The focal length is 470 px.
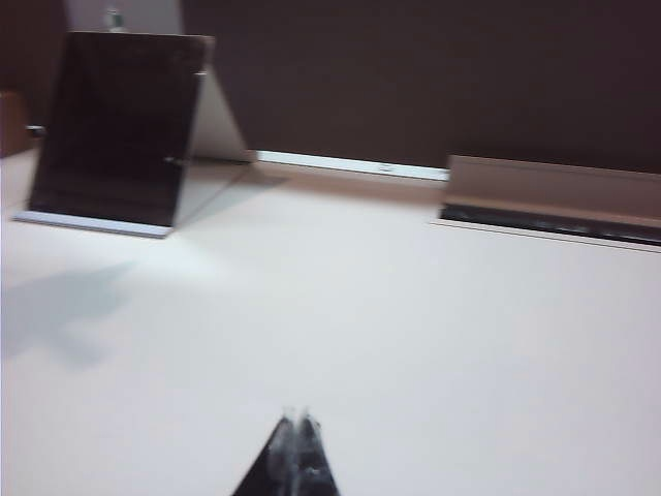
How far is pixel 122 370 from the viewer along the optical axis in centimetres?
33.6

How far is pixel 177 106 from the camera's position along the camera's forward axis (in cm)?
55.5

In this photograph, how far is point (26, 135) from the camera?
2.574 ft

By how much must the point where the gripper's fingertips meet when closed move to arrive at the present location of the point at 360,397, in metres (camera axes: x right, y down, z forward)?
(0.026, 0.065, 0.223)

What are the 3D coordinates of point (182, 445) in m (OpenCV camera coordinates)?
(-0.092, 0.119, 0.281)

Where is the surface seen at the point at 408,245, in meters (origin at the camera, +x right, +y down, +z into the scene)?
(0.080, -0.001, 0.518)

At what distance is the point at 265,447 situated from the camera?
0.919 feet

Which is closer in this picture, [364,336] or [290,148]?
[364,336]

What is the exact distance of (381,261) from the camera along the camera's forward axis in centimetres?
48.6

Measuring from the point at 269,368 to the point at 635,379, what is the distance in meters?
0.27

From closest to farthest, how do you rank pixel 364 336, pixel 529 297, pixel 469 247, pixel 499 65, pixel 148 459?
pixel 148 459, pixel 364 336, pixel 529 297, pixel 469 247, pixel 499 65

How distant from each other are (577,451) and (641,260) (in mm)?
301

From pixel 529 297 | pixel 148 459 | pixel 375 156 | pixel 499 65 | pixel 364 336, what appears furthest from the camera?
pixel 375 156

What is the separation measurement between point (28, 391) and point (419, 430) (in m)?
0.26

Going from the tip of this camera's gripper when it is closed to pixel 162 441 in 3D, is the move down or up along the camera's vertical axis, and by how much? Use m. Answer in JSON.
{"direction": "down", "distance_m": 0.080}

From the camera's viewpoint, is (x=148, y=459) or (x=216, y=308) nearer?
(x=148, y=459)

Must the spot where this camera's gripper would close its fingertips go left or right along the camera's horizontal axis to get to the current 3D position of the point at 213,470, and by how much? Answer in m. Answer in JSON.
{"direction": "left", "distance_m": 0.061}

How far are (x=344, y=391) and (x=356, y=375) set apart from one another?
18mm

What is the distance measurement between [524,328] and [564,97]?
0.35m

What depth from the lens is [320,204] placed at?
0.62 meters

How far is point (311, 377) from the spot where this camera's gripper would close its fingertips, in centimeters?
24.5

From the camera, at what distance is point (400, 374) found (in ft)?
1.11

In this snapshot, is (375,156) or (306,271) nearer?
(306,271)

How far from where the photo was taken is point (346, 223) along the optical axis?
1.861ft

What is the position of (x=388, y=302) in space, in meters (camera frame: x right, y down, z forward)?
(0.047, 0.050, 0.420)

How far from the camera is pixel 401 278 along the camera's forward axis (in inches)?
18.00

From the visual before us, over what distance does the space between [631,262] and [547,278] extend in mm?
108
